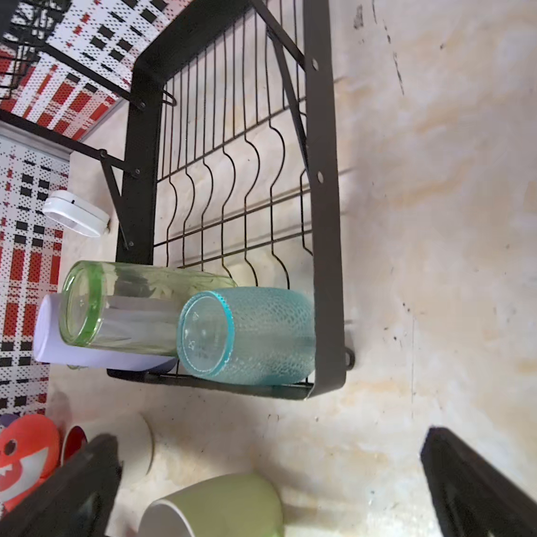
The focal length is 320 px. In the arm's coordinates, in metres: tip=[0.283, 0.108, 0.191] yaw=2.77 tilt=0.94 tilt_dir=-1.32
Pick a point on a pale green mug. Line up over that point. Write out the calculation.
Pale green mug: at (220, 525)
Spot straight below the gripper: (423, 401)
Offset right in the image ≈ -0.128 m
Offset up in the image ≈ -0.080 m
Image right, in the arm's axes = (cos(yaw), sin(yaw)) = (cos(2.77), sin(2.77)) = (-0.932, 0.363)
Image up, in the arm's axes = (-sin(yaw), cos(yaw)) = (-0.363, -0.932)
Move = offset right × image right + offset up × image up = -0.128 × (-0.932, 0.363) + (-0.080) × (-0.363, -0.932) = (0.148, 0.028) m
Target = tip + move = (0.283, 0.108) + (0.148, 0.028) = (0.431, 0.136) m
Distance to move = √(0.148² + 0.028²) = 0.151 m
Already lined up (within 0.02 m)? 0.151 ≥ 0.02, so no
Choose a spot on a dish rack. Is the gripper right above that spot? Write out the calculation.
Dish rack: at (226, 197)
Spot straight below the gripper: (423, 401)
Offset right in the image ≈ -0.176 m
Offset up in the image ≈ 0.198 m
Image right, in the arm's axes = (cos(yaw), sin(yaw)) = (cos(2.77), sin(2.77)) = (-0.932, 0.363)
Image up, in the arm's axes = (-sin(yaw), cos(yaw)) = (-0.363, -0.932)
Move = offset right × image right + offset up × image up = -0.176 × (-0.932, 0.363) + 0.198 × (-0.363, -0.932) = (0.092, -0.248) m
Target = tip + move = (0.283, 0.108) + (0.092, -0.248) = (0.375, -0.140) m
Distance to move = √(0.092² + (-0.248)²) = 0.265 m
Lined up (within 0.02 m)? 0.265 ≥ 0.02, so no
